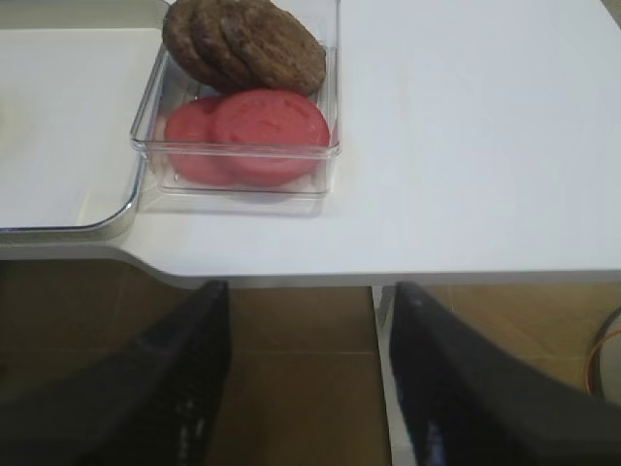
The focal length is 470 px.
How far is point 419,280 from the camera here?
0.310 m

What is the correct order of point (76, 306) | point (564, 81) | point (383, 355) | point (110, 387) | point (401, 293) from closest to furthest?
point (110, 387) < point (401, 293) < point (564, 81) < point (383, 355) < point (76, 306)

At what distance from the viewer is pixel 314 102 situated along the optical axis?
15.07 inches

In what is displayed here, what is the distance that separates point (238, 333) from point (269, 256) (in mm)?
852

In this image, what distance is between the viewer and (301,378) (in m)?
1.051

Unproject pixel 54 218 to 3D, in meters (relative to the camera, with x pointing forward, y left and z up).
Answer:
(0.319, 0.173, 0.000)

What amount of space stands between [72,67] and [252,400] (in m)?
0.808

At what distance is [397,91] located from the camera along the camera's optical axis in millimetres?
408

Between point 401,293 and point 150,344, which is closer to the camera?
point 150,344

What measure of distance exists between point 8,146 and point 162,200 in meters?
0.131

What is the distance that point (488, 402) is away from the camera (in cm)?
6.4

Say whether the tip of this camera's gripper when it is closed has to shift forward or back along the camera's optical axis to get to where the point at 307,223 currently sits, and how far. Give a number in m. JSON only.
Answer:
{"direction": "forward", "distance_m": 0.202}

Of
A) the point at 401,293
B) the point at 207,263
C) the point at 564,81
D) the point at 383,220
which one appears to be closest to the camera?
the point at 401,293

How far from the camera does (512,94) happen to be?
40.9 cm

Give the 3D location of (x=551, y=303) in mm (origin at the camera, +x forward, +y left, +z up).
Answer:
(1158, -578, -206)

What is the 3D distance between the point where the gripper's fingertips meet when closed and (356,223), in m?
0.207

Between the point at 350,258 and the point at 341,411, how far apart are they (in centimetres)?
80.1

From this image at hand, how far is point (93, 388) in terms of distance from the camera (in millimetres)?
68

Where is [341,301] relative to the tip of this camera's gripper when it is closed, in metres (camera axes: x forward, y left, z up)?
(1.035, -0.068, -0.178)

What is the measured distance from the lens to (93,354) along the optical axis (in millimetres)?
1078

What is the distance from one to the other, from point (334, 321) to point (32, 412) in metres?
1.094

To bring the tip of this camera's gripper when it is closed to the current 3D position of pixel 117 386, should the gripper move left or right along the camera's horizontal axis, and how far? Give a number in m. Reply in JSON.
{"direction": "left", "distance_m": 0.028}

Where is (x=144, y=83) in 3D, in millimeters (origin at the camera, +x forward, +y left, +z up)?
(403, 143, 113)

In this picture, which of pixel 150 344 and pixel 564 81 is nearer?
pixel 150 344

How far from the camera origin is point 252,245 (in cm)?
31.3

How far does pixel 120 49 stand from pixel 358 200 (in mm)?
263
